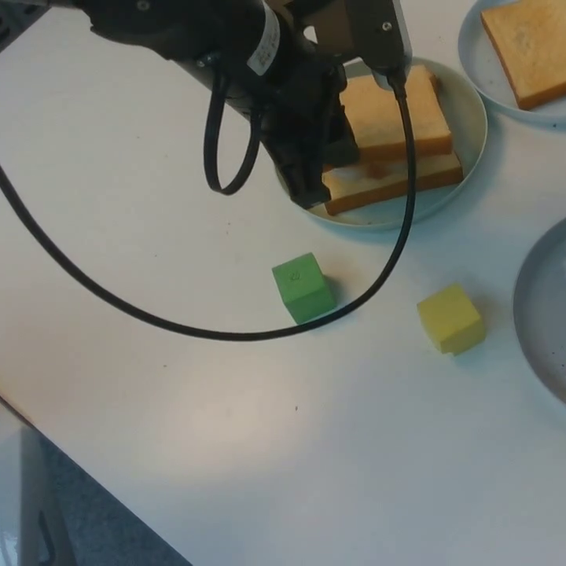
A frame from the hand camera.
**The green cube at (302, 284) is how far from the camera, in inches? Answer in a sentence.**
In camera coordinates, the green cube at (302, 284) has a depth of 21.3 in.

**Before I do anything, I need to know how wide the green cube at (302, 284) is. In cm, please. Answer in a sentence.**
The span of the green cube at (302, 284) from edge to edge is 3.6 cm.

